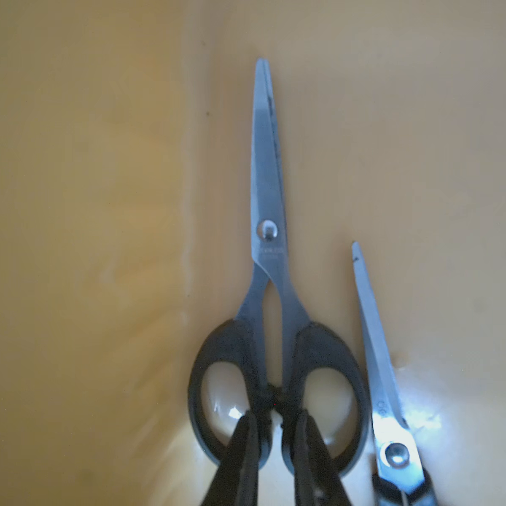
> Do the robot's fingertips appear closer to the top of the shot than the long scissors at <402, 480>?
yes
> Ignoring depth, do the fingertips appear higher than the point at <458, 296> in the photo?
no
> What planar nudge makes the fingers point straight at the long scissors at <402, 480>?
1.7 inches to the right, 0.8 inches down
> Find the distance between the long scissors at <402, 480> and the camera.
3.9 inches
